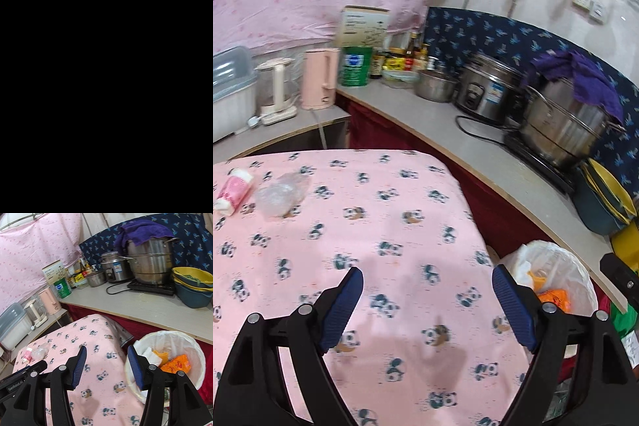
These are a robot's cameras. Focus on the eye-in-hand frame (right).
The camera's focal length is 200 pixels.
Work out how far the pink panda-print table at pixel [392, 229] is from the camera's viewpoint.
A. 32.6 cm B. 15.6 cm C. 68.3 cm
A
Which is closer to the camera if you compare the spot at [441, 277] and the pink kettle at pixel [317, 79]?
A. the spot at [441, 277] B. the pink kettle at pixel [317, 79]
A
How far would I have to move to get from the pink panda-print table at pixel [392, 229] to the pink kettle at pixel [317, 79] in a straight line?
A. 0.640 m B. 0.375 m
A
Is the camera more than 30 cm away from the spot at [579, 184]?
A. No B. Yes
B
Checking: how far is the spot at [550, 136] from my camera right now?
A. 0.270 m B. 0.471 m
B
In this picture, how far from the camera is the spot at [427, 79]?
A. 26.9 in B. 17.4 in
A
